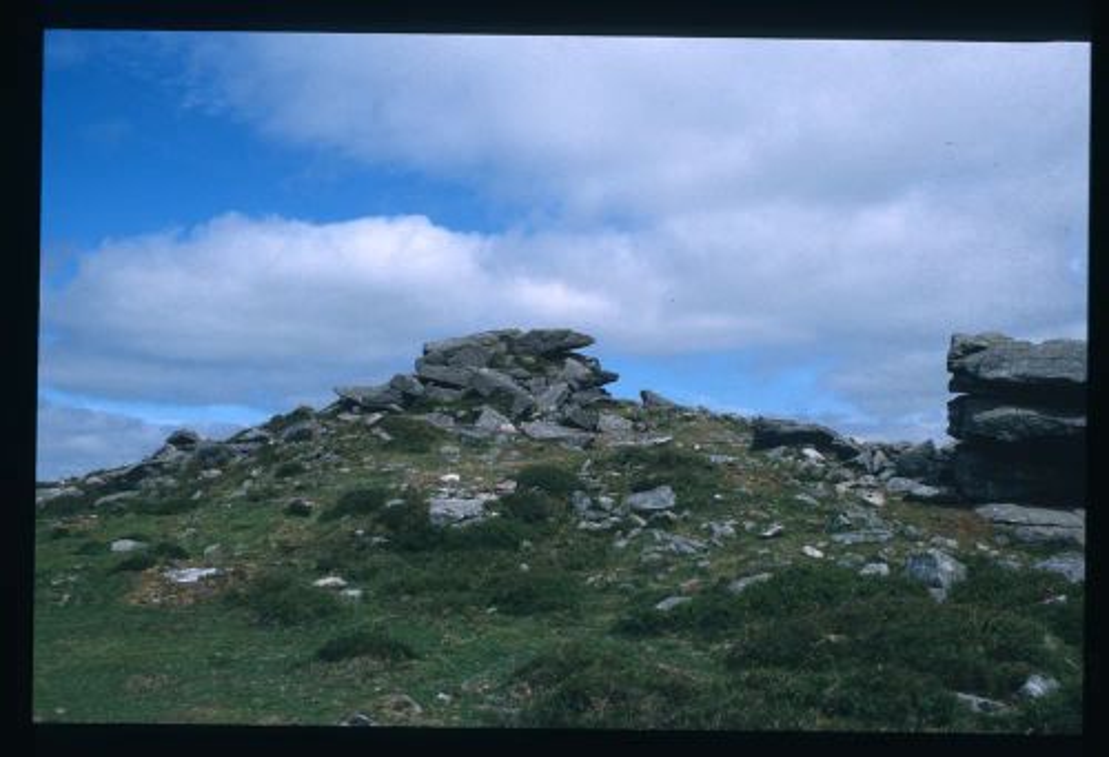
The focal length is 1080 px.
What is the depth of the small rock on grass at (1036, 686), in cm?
926.6
